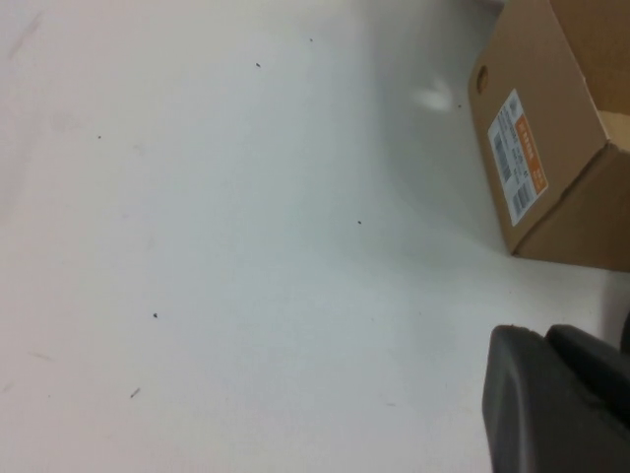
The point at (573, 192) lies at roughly 15.9 inches from the camera.
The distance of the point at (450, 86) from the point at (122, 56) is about 11.9 inches.
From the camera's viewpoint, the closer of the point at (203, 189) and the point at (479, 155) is the point at (203, 189).
